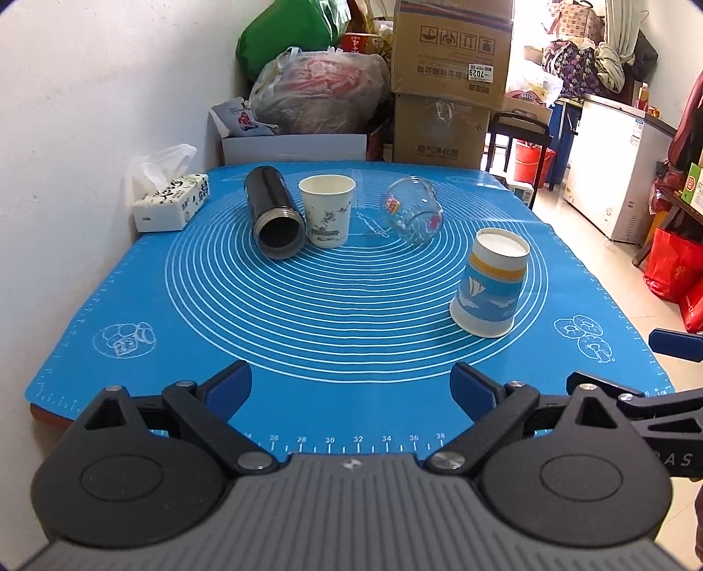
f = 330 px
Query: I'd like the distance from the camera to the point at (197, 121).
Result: Estimated at 0.620 m.
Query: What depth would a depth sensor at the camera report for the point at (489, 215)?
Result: Approximately 0.528 m.
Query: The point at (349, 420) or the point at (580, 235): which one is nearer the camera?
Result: The point at (349, 420), I think.
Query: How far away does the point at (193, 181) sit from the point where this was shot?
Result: Somewhere near 0.496 m.
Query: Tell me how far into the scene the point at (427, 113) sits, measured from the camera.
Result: It's roughly 0.729 m from the lens.
